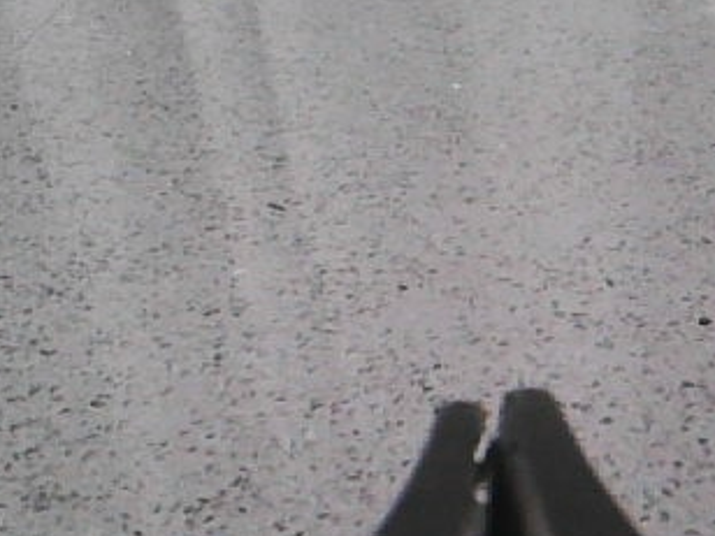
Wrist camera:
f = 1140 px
the surface at (214, 193) depth ... 34.0 centimetres
depth at the surface at (124, 91) ... 41.0 centimetres
the surface at (665, 488) ↔ the surface at (124, 298) distance ... 14.3 centimetres
